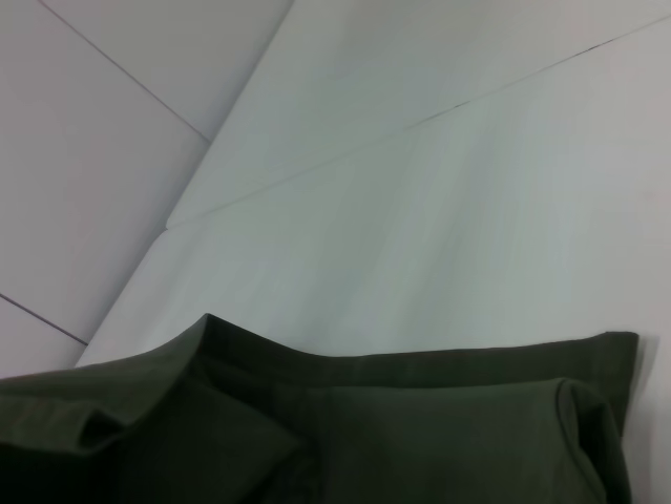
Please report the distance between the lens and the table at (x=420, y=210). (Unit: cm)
Depth: 47.7 centimetres.
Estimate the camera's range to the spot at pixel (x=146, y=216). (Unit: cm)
The spot at pixel (x=146, y=216) sits about 100.3 centimetres away.
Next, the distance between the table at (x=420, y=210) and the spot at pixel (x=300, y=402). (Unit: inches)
6.6 inches
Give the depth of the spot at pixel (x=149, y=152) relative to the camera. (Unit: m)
Close to 1.014 metres.
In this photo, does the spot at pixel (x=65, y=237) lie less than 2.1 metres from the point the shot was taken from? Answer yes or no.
Yes
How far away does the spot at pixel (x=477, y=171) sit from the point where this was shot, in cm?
Roughly 45.1 centimetres.
